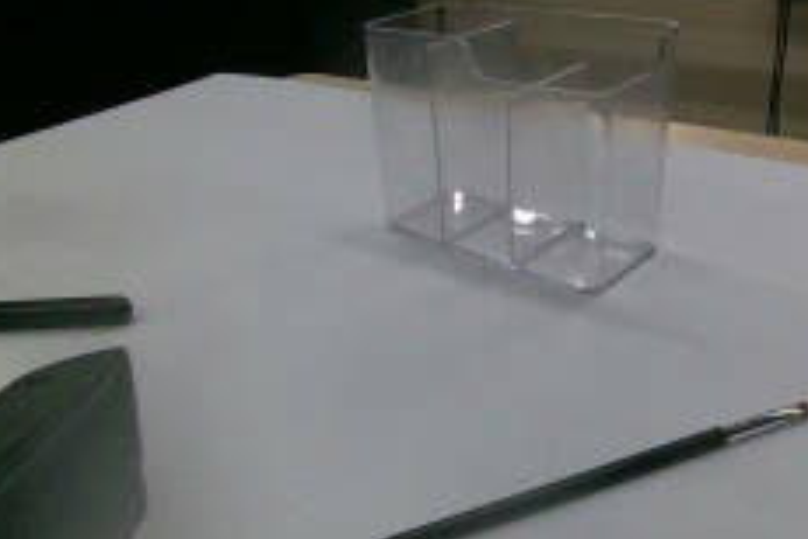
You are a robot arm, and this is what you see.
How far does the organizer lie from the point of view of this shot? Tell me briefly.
Roughly 29.6 centimeters from the viewpoint.
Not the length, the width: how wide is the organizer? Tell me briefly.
Maybe 13.2 centimeters.
